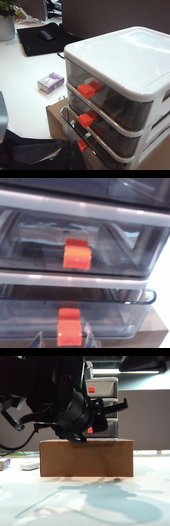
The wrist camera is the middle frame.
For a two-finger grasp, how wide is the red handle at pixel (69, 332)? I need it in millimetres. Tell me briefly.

The width across the red handle at pixel (69, 332) works out to 17 millimetres.

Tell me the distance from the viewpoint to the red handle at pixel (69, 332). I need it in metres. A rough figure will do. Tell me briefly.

Measured from the camera, the red handle at pixel (69, 332) is 0.12 metres away.

